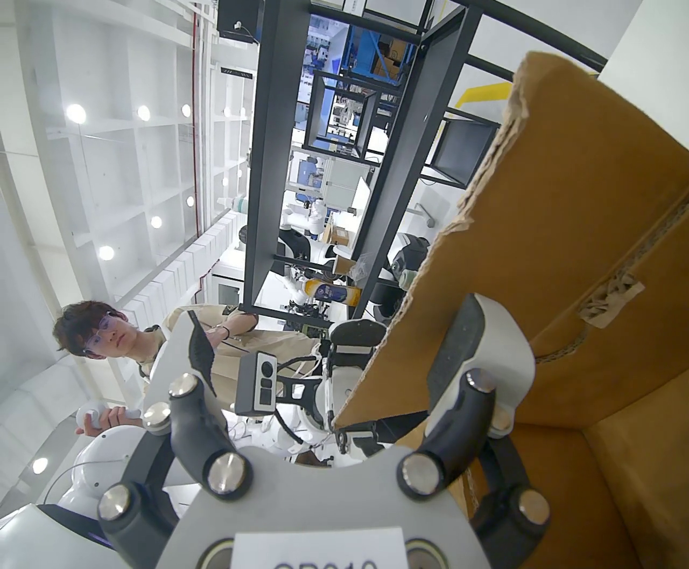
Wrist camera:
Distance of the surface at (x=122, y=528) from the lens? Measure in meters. 0.054
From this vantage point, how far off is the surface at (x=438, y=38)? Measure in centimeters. 52.5
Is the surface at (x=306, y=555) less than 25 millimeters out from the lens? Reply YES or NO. NO
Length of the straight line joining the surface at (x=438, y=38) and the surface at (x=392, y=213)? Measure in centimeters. 40.3
